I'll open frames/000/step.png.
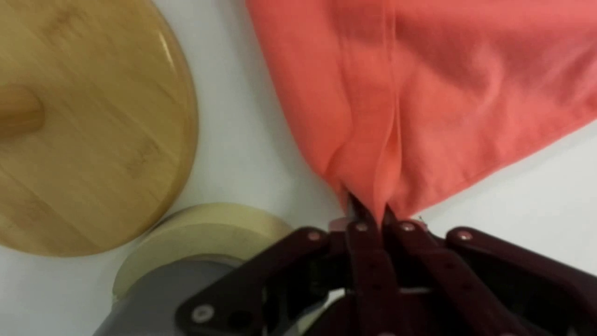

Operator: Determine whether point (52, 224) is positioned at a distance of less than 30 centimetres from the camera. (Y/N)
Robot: Y
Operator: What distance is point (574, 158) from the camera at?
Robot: 17.7 centimetres
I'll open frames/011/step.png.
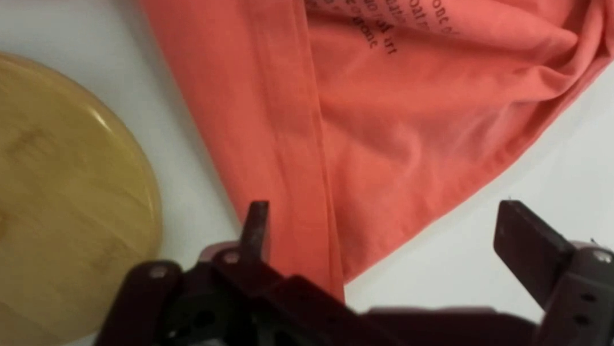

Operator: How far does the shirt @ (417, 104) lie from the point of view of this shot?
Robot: 20.9 centimetres
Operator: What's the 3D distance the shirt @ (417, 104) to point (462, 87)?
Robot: 2.4 centimetres
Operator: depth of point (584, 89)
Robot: 21.7 centimetres
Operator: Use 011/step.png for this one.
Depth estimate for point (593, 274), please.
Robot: 10.9 centimetres
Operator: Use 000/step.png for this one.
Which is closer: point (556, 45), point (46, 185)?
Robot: Point (556, 45)
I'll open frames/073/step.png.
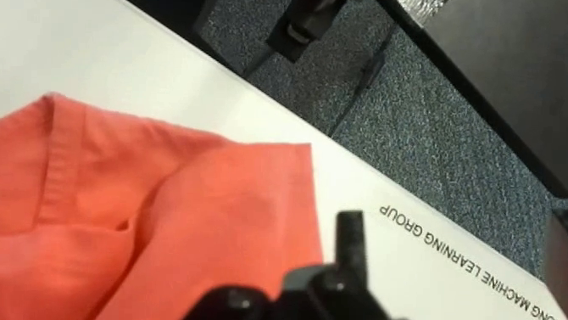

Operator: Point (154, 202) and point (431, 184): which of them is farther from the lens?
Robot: Point (431, 184)
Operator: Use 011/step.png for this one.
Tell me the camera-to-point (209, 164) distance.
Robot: 22.4 centimetres
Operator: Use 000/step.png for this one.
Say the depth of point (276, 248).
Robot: 11.4 centimetres
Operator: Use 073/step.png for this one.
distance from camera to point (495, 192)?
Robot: 121.6 centimetres
